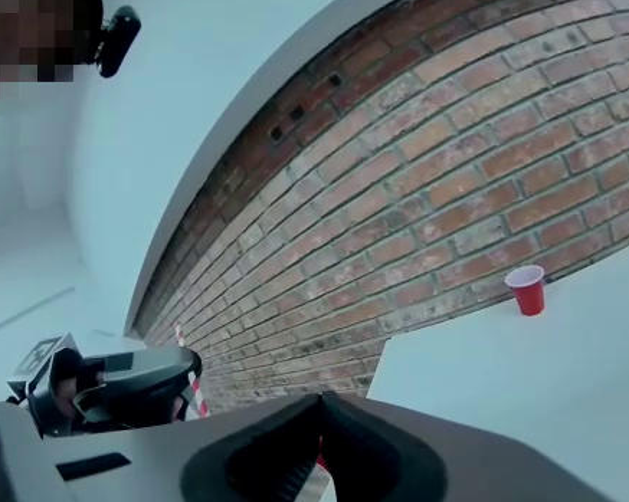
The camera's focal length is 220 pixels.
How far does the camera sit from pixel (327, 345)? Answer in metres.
0.700 m
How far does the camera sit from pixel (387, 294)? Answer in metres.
0.558 m
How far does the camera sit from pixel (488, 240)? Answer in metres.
0.416 m
